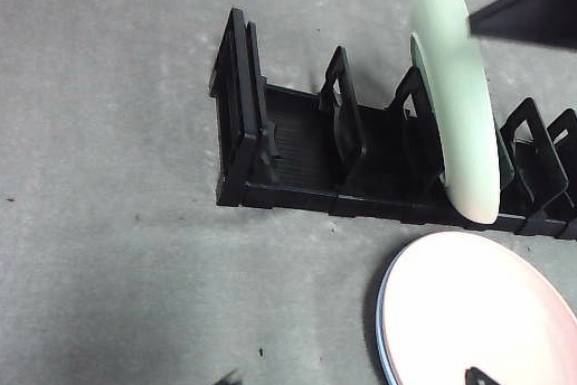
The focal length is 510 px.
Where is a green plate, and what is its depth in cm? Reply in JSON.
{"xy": [459, 119], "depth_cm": 33.7}
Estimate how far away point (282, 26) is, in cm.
49.9
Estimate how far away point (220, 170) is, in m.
0.389
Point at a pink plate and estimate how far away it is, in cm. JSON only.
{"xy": [492, 331], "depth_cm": 43.6}
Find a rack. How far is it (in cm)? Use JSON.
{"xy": [292, 151], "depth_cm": 42.0}
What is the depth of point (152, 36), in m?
0.421
